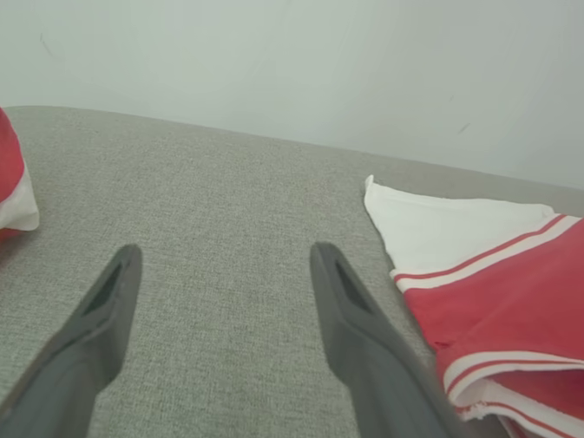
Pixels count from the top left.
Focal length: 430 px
[INFO] point [545, 26] depth estimate: 0.572 m.
[INFO] point [262, 277]-to-point [119, 177] depth gap: 0.064 m.
[INFO] distance between point [503, 65] and point [524, 357]: 0.505 m.
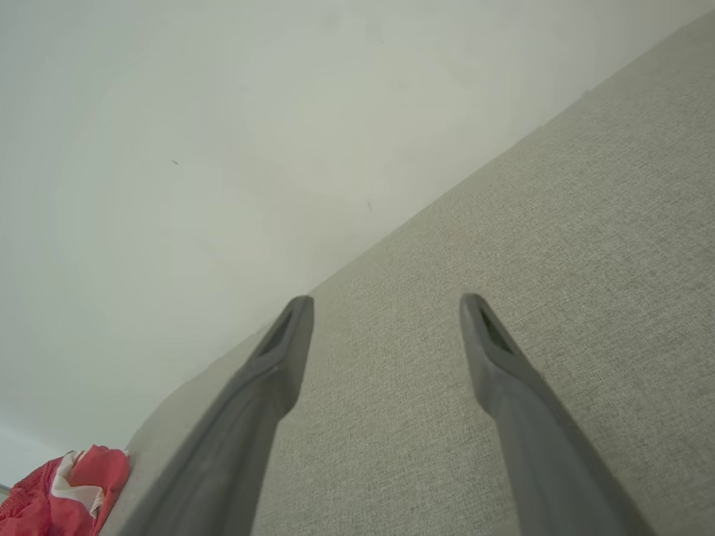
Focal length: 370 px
[INFO] point [613, 321] depth estimate: 0.166 m.
[INFO] point [266, 397]-to-point [165, 101] depth gap: 0.486 m.
[INFO] distance between point [613, 321] and point [659, 391]: 0.040 m.
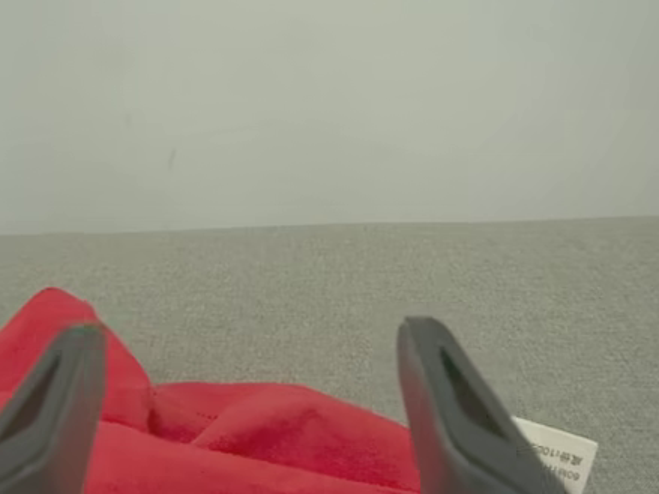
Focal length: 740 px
[INFO] point [649, 343] depth estimate: 0.335 m.
[INFO] distance between point [291, 436] and point [204, 114]: 0.429 m.
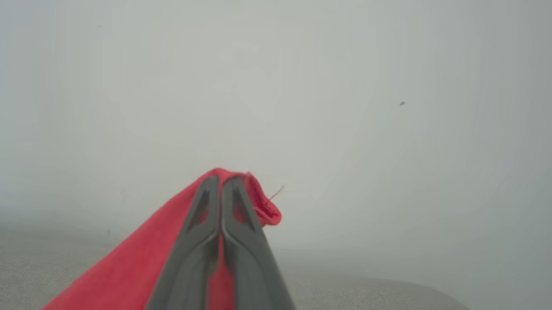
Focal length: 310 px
[INFO] point [233, 82] depth estimate: 0.415 m.
[INFO] distance between point [233, 82] and point [450, 283]: 0.523 m.
